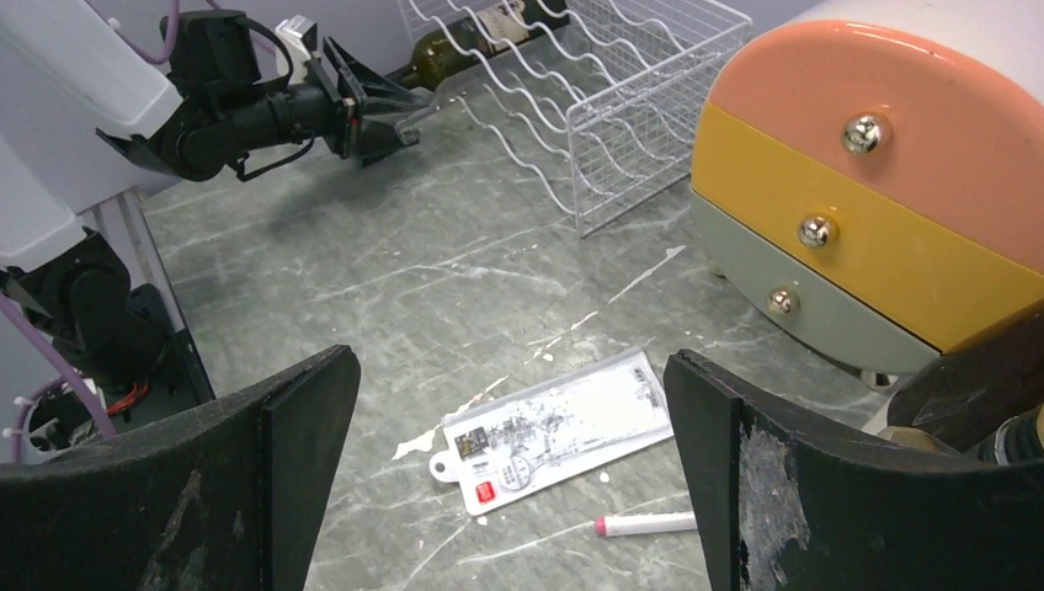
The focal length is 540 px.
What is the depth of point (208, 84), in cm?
46.8
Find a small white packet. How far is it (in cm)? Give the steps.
Position in the image: (555, 430)
Endpoints: (529, 388), (566, 478)
Size in the image = √((566 - 529)² + (478 - 388)²) = 97 px
Physical size ≈ 7.9 cm
Distance = focal length · physical size / size in the image = 540 · 7.9 / 97 = 44.0 cm
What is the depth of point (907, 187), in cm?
28.3
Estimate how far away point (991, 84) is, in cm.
23.4
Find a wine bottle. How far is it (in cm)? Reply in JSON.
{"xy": [436, 62], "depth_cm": 66.1}
